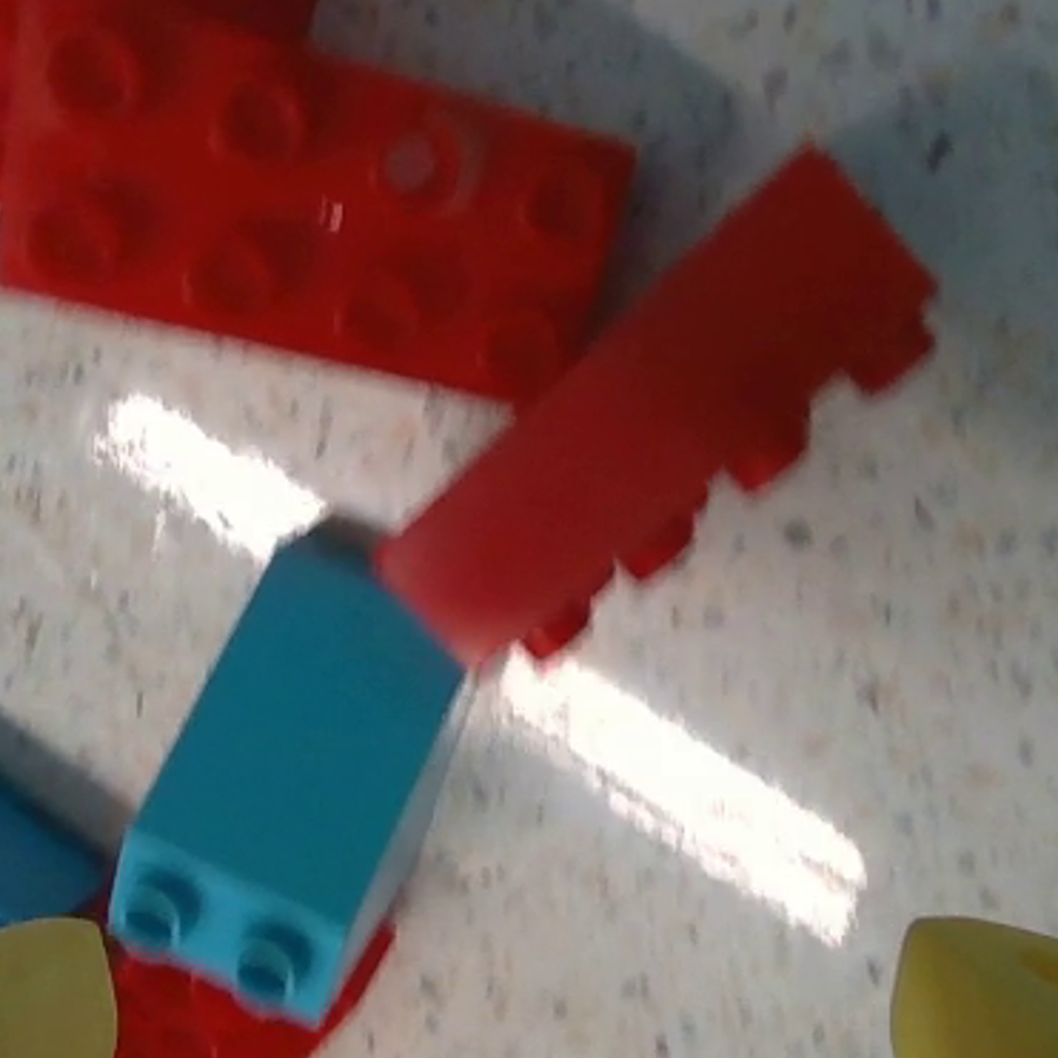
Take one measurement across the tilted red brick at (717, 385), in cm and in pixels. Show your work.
Real span ≈ 6.3 cm
Endpoints: (441, 641), (889, 226)
Span in pixels = √((889 - 441)² + (641 - 226)²) = 611 px
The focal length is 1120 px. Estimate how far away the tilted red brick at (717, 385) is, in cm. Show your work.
Distance from the camera = focal length × real span / span in pixels = 1120 × 6.3 / 611 = 11.5 cm
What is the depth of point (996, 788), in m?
0.15
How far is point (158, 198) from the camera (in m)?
0.11
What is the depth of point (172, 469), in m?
0.17
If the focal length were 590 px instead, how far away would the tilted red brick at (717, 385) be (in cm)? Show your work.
Distance from the camera = focal length × real span / span in pixels = 590 × 6.3 / 611 = 6.1 cm
